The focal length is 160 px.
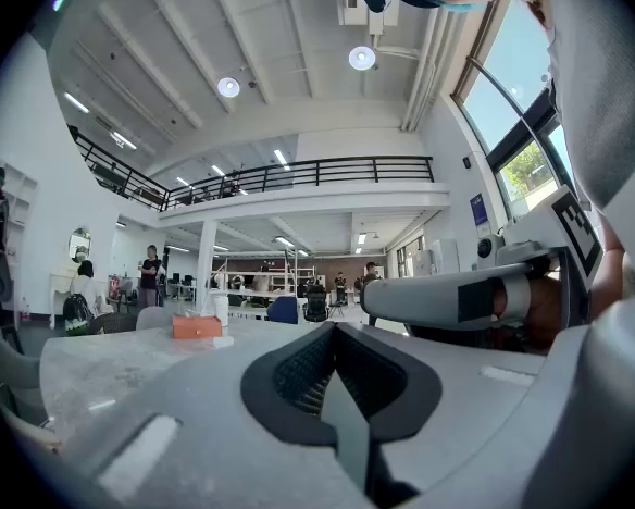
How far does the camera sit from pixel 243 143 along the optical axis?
4059 mm

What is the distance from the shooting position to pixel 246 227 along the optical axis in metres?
4.986

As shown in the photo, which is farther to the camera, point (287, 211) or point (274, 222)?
point (274, 222)

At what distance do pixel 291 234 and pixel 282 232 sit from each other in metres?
0.480

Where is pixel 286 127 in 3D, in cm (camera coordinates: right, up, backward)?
(-90.9, 343.3, -373.7)

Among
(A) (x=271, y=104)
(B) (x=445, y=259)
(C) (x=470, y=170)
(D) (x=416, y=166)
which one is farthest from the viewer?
(A) (x=271, y=104)

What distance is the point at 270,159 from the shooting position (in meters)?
6.213

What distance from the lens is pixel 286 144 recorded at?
5.455 metres

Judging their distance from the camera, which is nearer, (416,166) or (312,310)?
(416,166)

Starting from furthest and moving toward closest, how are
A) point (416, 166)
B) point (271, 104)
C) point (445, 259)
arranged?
point (271, 104) > point (416, 166) > point (445, 259)

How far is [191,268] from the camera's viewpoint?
7280 millimetres

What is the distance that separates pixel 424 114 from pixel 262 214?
446.0 cm

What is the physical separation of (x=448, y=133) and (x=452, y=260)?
2474 mm

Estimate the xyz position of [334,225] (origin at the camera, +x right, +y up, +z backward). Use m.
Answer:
(0.487, 0.841, -4.692)

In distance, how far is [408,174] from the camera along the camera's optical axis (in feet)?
9.865

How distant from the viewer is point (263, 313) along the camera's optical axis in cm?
317.6

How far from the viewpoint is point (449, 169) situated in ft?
7.676

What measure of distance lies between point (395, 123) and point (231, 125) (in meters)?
4.929

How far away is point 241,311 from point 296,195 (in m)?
2.753

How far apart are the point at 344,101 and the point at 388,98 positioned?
131.1 cm

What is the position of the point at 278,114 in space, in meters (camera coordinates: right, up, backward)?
(-1.203, 4.011, -3.783)

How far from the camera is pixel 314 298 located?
14.098 feet
